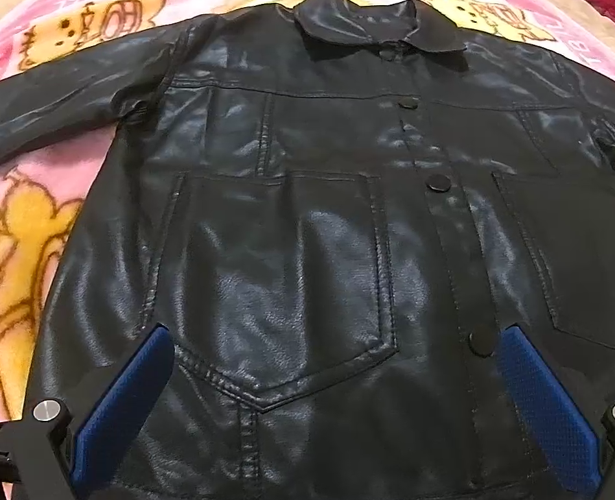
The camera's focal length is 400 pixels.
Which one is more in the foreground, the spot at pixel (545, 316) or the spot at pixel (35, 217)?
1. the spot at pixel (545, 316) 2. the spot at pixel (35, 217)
1. the spot at pixel (545, 316)
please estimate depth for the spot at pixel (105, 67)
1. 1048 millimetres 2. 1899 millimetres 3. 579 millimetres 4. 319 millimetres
4. 319 millimetres
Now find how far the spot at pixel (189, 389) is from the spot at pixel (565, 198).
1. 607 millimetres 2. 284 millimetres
2. 284 millimetres
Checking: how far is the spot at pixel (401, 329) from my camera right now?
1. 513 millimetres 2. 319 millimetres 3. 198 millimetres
3. 198 millimetres
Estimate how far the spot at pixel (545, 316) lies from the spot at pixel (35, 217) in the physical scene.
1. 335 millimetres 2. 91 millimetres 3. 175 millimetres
1. 335 millimetres
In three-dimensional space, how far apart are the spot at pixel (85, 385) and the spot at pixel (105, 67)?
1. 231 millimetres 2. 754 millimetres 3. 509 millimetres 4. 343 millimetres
4. 343 millimetres
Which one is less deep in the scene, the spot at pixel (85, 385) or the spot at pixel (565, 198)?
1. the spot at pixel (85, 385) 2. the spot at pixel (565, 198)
1. the spot at pixel (85, 385)
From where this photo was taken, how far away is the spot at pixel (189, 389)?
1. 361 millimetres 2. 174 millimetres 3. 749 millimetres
2. 174 millimetres
